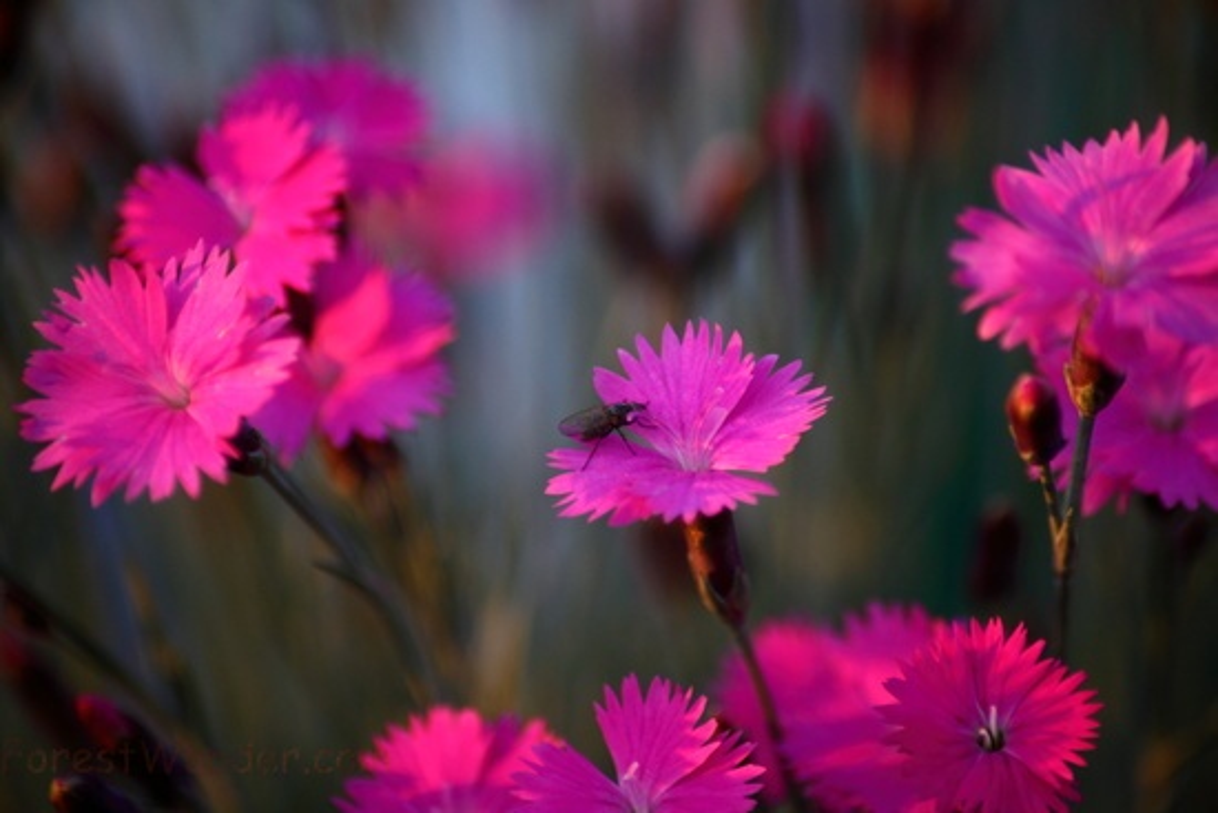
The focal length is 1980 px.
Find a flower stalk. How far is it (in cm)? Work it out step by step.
Pixel: (346, 563)
Endpoints: (242, 430), (439, 696)
Span in pixels = √((439 - 242)² + (696 - 430)²) = 331 px
Real span ≈ 3.4 cm
Distance = focal length × real span / span in pixels = 1980 × 3.4 / 331 = 20.3 cm
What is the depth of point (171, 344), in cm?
18.1
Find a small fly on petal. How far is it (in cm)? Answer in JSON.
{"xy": [601, 424], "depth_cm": 18.1}
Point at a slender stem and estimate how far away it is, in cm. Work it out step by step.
Pixel: (1070, 528)
Endpoints: (1057, 656), (1084, 413)
Span in pixels = √((1084 - 1057)² + (656 - 413)²) = 244 px
Real span ≈ 2.2 cm
Distance = focal length × real span / span in pixels = 1980 × 2.2 / 244 = 17.9 cm
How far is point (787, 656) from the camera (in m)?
0.201
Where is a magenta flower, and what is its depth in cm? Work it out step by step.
Pixel: (151, 375)
Endpoints: (34, 464), (249, 304)
Span in pixels = √((249 - 34)² + (464 - 304)²) = 268 px
Real span ≈ 2.4 cm
Distance = focal length × real span / span in pixels = 1980 × 2.4 / 268 = 17.7 cm
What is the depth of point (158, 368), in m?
0.183
